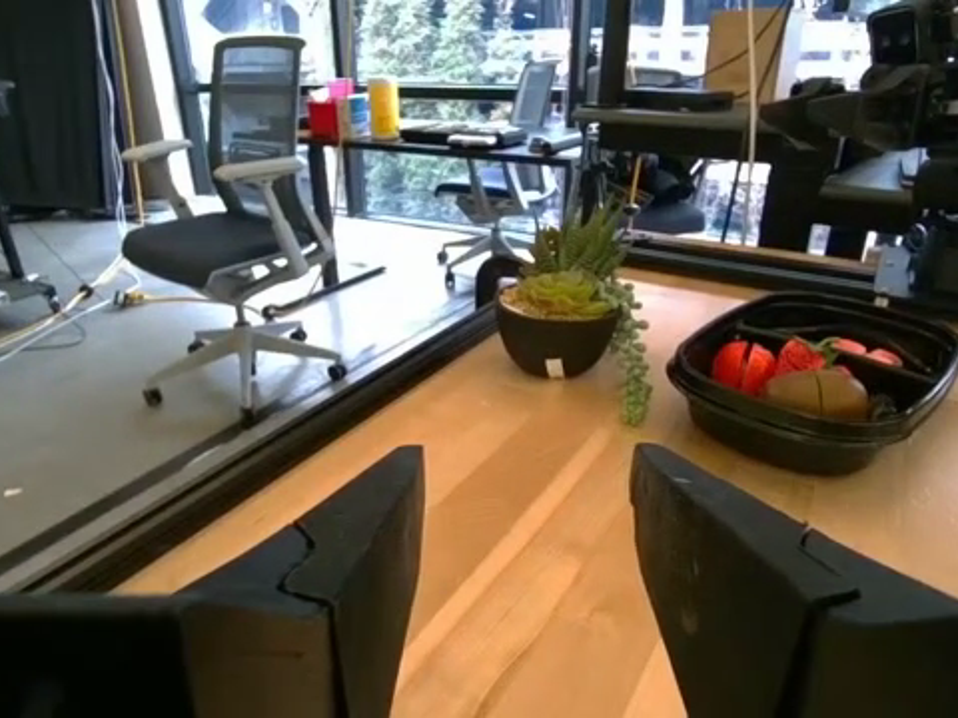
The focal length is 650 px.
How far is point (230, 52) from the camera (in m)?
2.043
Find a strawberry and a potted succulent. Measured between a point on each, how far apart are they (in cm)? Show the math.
Strawberry: at (743, 361), depth ≈ 45.9 cm
Potted succulent: at (567, 310), depth ≈ 48.9 cm
Gap in the image plane ≈ 12.7 cm
Depth gap = 48.9 - 45.9 = 3.0 cm
Total distance = sqrt(gap in the image plane^2 + depth gap^2) = sqrt(12.7^2 + 3.0^2) = 13.0 cm
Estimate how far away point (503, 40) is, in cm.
333.0
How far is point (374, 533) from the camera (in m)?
0.071
